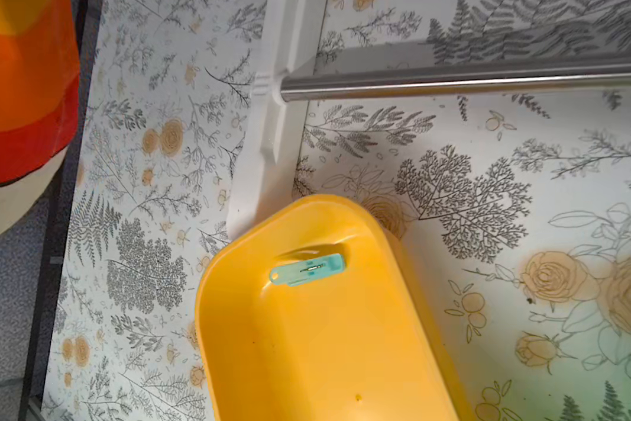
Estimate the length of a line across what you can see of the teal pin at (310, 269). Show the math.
Actual size ≈ 6.0 cm
Edges: (270, 280), (344, 261)
Size in pixels = √((344 − 270)² + (280 − 261)²) = 76 px
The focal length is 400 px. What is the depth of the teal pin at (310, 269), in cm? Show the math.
Depth = focal length × actual size / size in pixels = 400 × 6.0 / 76 = 31.6 cm
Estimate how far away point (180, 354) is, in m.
0.424
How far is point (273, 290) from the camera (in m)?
0.343
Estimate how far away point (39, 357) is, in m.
0.650
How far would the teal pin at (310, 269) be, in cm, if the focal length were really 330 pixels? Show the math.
Depth = focal length × actual size / size in pixels = 330 × 6.0 / 76 = 26.1 cm
